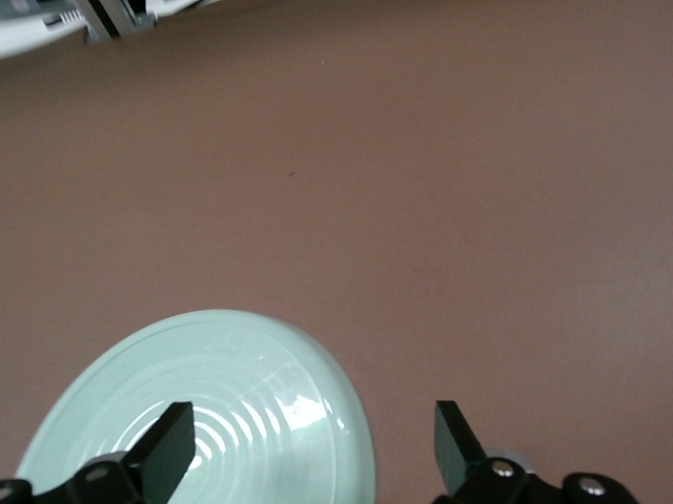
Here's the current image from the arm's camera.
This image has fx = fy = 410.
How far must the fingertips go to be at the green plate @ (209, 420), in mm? Distance from the claw tips to the green plate @ (209, 420) is estimated at 71 millimetres.
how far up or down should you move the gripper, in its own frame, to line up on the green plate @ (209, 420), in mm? In gripper coordinates, the vertical correction needed to align with the green plate @ (209, 420) is 24 millimetres down.
